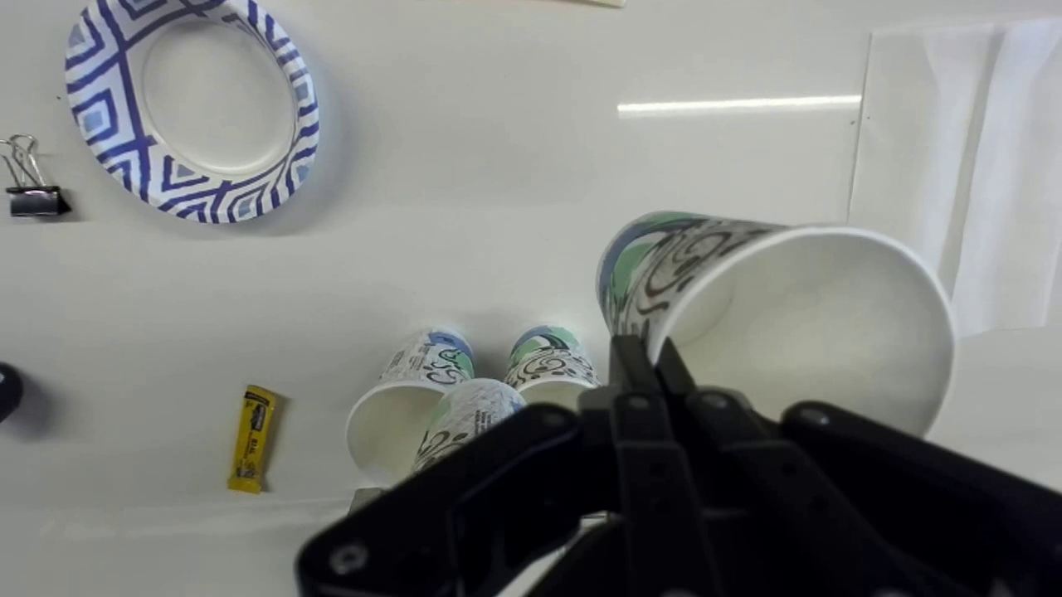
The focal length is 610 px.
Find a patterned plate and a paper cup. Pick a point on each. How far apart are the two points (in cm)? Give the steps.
Patterned plate: pixel (197, 193), depth ≈ 41.5 cm
Paper cup: pixel (429, 367), depth ≈ 40.7 cm
Gap across the image ≈ 19.9 cm
Depth gap = 41.5 - 40.7 = 0.8 cm
Straight-line distance = sqrt(gap across the image^2 + depth gap^2) = sqrt(19.9^2 + 0.8^2) = 19.9 cm
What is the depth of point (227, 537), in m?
0.57
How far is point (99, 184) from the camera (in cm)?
43.4
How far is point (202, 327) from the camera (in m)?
0.48
